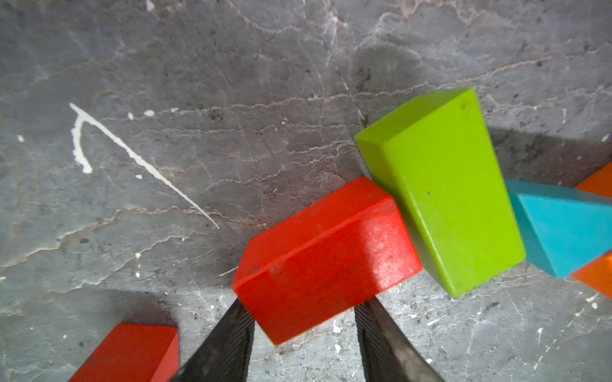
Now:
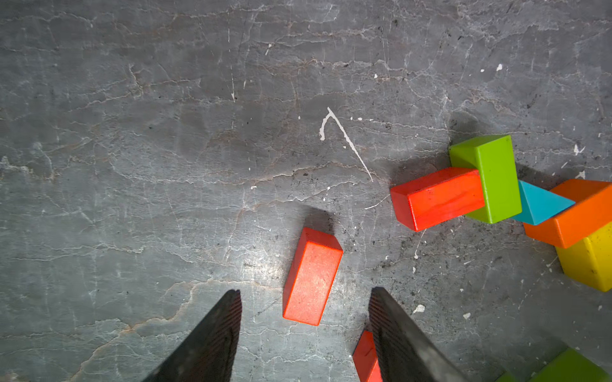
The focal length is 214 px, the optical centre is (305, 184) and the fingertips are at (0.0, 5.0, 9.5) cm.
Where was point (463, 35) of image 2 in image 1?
out of view
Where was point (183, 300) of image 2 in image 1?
out of view
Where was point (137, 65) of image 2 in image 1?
out of view
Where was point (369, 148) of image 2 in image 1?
[191, 168]
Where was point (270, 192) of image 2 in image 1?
[33, 281]
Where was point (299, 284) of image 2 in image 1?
out of view
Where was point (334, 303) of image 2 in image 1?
out of view
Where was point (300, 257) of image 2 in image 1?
out of view
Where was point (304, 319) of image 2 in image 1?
out of view
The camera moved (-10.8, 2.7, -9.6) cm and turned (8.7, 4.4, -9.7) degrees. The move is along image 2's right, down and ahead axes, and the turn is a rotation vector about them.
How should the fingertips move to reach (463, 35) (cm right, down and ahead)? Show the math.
In image 1: out of view, so can't triangulate
Depth ~ 17.8 cm
Right of the camera ~ 13.2 cm
Down from the camera ~ -11.6 cm
From the fingertips = (right, down, depth) - fingertips = (13.2, -11.6, 17.8) - (0.0, 5.0, 9.5) = (13.2, -16.6, 8.3) cm
Would closing now pinch that exact spot? no
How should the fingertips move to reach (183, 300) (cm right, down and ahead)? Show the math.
In image 1: out of view, so can't triangulate
Depth ~ 18.2 cm
Right of the camera ~ -10.3 cm
Down from the camera ~ 9.3 cm
From the fingertips = (right, down, depth) - fingertips = (-10.3, 9.3, 18.2) - (0.0, 5.0, 9.5) = (-10.3, 4.3, 8.7) cm
Would closing now pinch that exact spot? no
